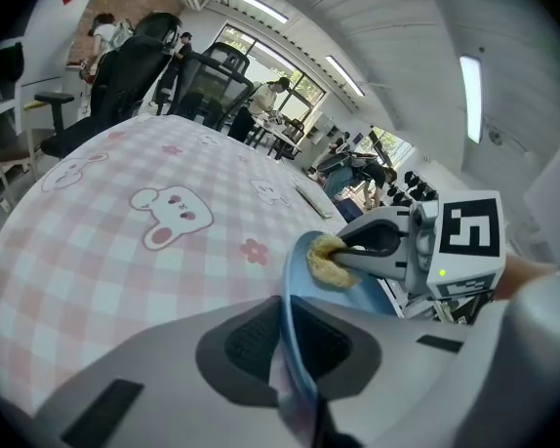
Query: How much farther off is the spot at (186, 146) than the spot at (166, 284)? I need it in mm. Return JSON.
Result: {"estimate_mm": 139}
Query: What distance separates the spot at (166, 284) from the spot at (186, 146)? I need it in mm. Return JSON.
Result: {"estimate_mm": 251}
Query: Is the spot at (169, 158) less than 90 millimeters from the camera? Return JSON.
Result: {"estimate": false}
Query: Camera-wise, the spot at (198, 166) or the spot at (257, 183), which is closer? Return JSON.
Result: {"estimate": "spot at (198, 166)"}
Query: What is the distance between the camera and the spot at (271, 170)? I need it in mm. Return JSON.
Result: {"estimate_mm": 383}
